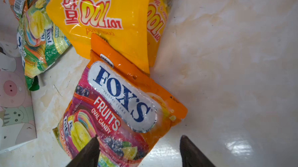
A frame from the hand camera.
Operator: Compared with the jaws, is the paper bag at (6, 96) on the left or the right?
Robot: It's left for the paper bag at (6, 96).
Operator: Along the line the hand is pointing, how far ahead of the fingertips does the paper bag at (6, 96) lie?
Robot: Close to 108 mm.
